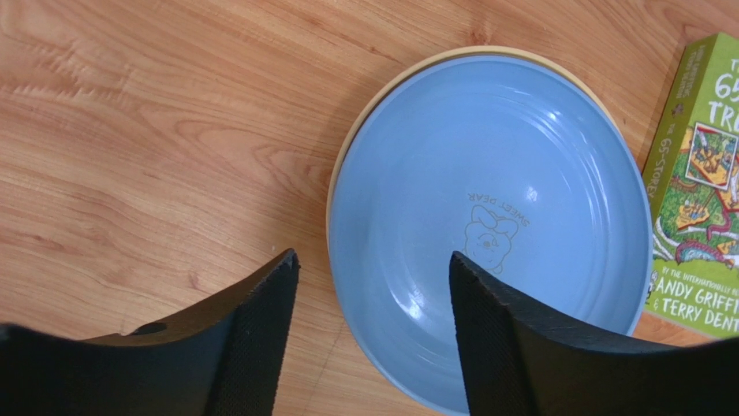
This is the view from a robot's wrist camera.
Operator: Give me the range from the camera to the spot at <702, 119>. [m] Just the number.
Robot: 0.252
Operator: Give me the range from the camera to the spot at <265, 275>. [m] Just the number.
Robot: 0.111
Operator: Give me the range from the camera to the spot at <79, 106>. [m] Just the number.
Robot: 0.191
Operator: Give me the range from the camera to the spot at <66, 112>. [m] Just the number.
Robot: 0.190
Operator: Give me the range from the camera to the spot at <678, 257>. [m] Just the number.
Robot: 0.250
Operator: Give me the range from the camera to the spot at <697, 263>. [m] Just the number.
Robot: 0.254
